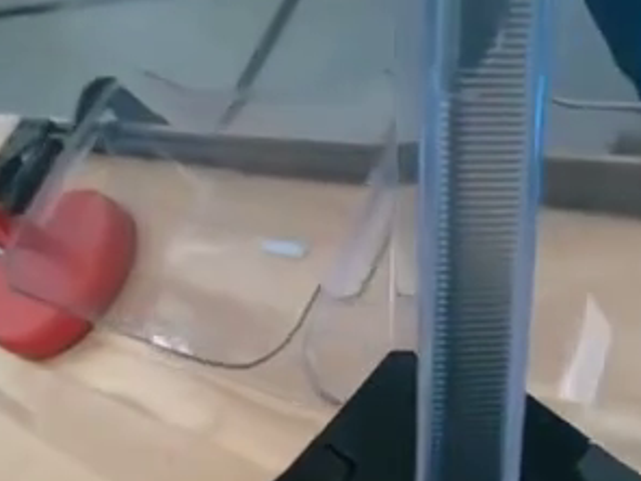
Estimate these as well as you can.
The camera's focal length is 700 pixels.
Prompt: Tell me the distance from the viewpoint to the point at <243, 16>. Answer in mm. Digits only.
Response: 2373

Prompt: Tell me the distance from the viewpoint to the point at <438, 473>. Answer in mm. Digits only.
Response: 67

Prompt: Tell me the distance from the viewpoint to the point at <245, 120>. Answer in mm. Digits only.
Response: 561

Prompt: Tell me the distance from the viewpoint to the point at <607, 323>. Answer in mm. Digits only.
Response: 339

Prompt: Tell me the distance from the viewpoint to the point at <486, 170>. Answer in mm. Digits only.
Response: 66

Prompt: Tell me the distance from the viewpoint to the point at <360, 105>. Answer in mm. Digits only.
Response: 502

